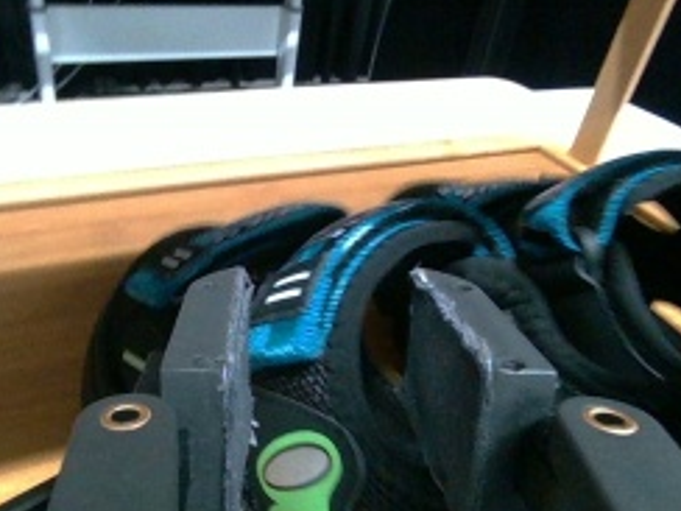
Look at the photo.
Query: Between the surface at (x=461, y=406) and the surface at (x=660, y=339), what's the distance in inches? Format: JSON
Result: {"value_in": 2.3}
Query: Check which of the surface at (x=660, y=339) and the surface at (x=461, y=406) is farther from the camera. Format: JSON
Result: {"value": "surface at (x=660, y=339)"}
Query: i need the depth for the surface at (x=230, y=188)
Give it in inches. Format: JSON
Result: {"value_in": 12.0}
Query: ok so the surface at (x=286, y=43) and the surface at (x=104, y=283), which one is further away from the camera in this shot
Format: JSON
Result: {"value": "surface at (x=286, y=43)"}
